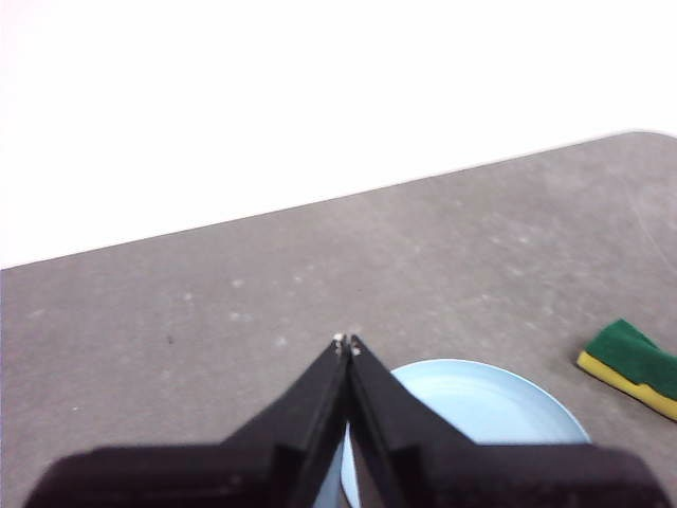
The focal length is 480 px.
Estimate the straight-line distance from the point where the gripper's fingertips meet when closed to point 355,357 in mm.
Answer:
19

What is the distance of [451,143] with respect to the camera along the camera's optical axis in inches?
36.44

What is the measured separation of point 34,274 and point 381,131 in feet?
1.96

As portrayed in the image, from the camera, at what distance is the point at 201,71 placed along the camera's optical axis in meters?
0.70

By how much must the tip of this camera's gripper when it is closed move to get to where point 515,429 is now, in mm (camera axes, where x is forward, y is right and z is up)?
(293, 149, -127)

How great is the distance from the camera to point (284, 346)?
21.44 inches

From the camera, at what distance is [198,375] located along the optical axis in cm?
51.2

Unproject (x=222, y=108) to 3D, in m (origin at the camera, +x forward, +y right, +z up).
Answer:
(0.738, -0.190, 0.225)

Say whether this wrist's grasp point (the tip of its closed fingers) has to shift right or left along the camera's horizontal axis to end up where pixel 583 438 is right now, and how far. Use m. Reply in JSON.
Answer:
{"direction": "right", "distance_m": 0.193}

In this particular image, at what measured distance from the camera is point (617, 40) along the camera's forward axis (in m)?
0.95

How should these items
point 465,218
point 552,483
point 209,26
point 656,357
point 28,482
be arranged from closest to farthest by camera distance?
point 552,483
point 28,482
point 656,357
point 209,26
point 465,218

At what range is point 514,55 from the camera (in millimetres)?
886

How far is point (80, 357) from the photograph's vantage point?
547mm

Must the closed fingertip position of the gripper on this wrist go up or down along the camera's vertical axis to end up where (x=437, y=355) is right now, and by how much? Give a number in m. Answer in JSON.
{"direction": "down", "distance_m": 0.081}

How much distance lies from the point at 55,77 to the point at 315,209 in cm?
42.1

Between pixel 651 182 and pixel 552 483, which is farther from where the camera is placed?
pixel 651 182

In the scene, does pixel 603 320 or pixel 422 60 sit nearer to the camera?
pixel 603 320

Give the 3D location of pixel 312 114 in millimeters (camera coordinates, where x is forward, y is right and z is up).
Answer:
(797, -57, 233)

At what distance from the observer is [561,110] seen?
0.99 metres

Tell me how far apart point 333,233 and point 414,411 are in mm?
684

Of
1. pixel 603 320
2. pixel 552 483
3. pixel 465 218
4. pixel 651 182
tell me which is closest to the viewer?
pixel 552 483

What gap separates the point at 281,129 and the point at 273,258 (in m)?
0.23

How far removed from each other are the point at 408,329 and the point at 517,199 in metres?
0.40

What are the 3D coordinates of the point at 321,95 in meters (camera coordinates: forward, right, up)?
(0.787, -0.042, 0.261)

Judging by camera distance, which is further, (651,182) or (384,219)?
(651,182)

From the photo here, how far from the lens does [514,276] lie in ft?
2.10

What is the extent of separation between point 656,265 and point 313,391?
2.260ft
